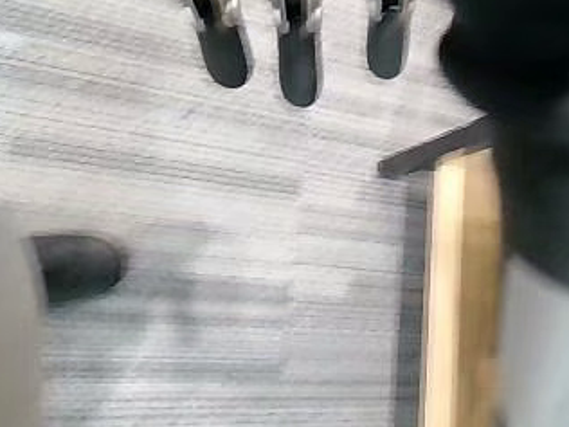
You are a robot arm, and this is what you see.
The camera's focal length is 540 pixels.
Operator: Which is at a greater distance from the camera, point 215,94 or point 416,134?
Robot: Point 416,134.
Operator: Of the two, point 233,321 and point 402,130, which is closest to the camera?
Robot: Point 233,321.
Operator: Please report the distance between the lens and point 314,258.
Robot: 62.8 cm.
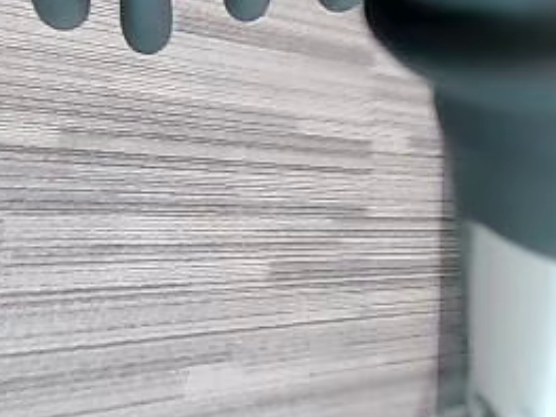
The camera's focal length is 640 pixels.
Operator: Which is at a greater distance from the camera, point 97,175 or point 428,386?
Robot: Point 428,386.
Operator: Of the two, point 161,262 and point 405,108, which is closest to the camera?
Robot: Point 161,262.
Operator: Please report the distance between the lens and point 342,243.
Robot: 83.5 cm.
